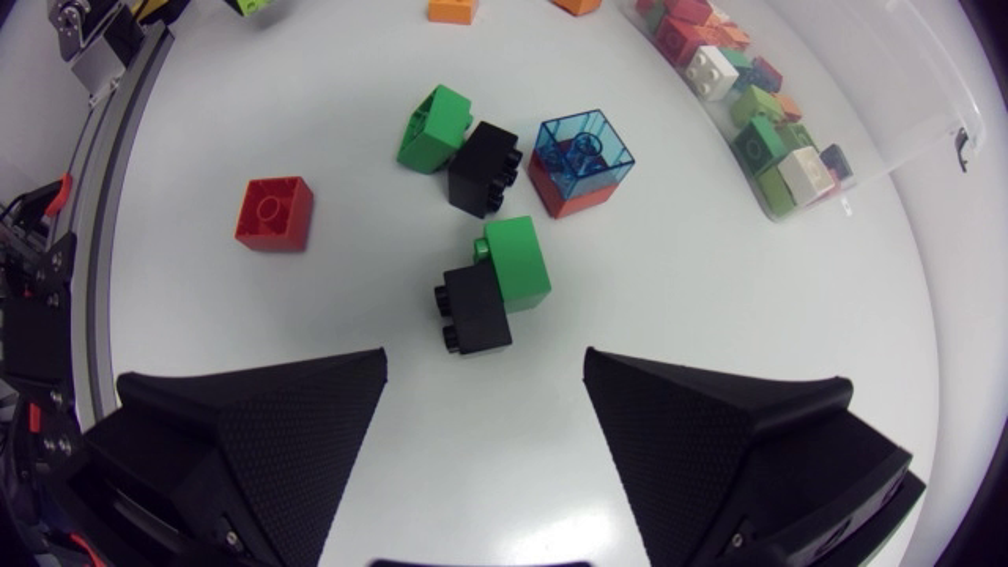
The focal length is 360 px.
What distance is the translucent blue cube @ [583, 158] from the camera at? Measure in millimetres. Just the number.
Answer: 144
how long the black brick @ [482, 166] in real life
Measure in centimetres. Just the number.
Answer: 4.2
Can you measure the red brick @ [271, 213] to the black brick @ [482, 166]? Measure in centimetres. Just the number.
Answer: 10.6
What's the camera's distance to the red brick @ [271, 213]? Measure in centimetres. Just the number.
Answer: 15.2
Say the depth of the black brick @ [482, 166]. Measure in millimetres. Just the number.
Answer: 147
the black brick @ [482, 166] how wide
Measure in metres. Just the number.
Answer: 0.027
